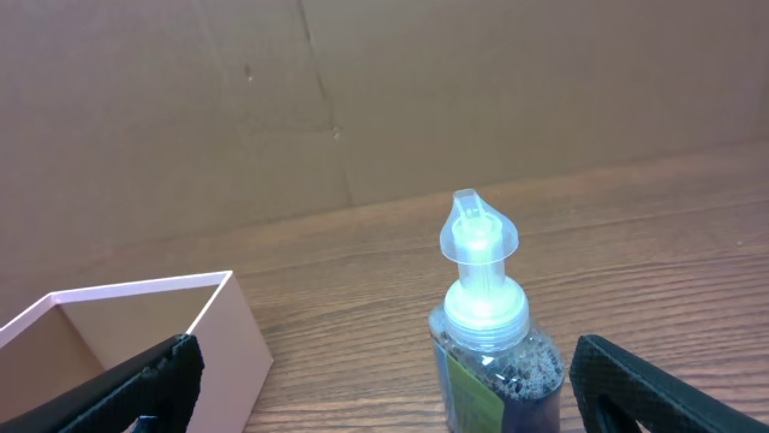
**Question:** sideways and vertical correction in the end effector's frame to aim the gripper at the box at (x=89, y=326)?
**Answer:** The in-plane displacement from the gripper axis to the box at (x=89, y=326) amounts to 0.273 metres left and 0.173 metres down.

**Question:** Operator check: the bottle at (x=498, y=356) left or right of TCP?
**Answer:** To grasp the bottle, the jaws have to slide right.

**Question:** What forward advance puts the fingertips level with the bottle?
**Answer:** The along-axis distance from the fingertips to the bottle works out to 0.072 metres.

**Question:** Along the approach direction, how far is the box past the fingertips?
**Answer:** The fingertips would draw even with the box after a forward move of 0.210 metres.

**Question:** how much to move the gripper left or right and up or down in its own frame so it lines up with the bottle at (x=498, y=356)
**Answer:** The in-plane displacement from the gripper axis to the bottle at (x=498, y=356) amounts to 0.056 metres right and 0.070 metres down.

